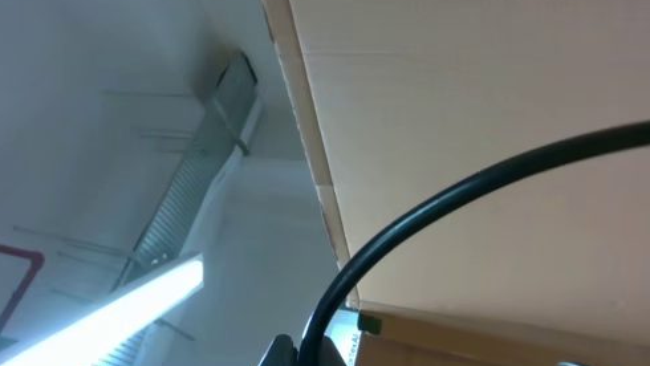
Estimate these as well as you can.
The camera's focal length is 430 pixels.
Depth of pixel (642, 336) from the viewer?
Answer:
88.6 cm.
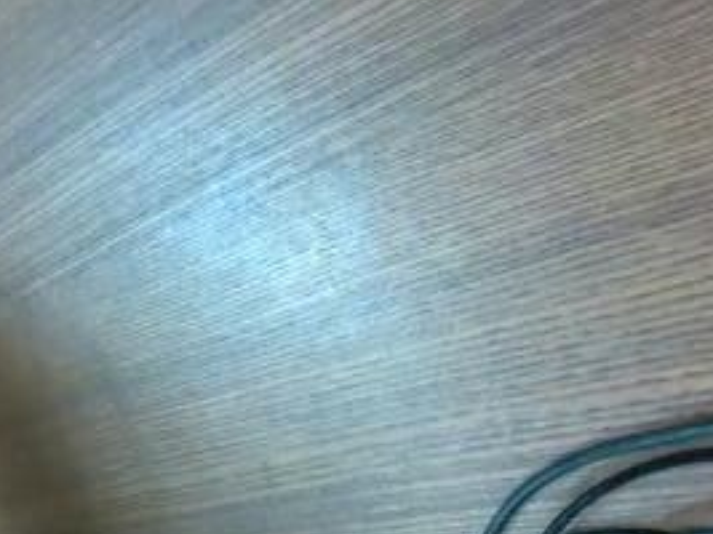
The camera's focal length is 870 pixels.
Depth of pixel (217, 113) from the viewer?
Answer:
29.2 cm.
